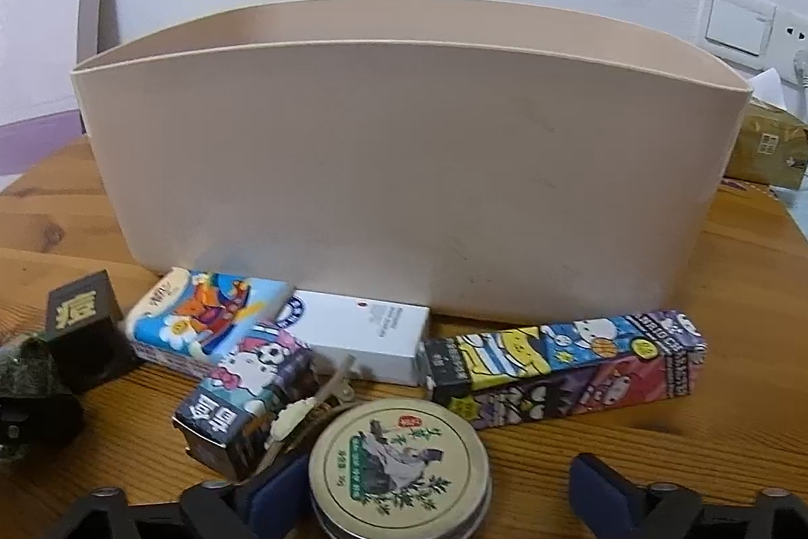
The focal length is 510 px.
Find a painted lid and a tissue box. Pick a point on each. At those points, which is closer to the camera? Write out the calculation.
Painted lid: pixel (398, 471), depth ~ 13.5 cm
Tissue box: pixel (775, 144), depth ~ 34.9 cm
Compare the depths: 13.5 < 34.9
Closer: painted lid
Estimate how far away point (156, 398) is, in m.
0.178
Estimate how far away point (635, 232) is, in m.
0.166
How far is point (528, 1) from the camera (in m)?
0.458
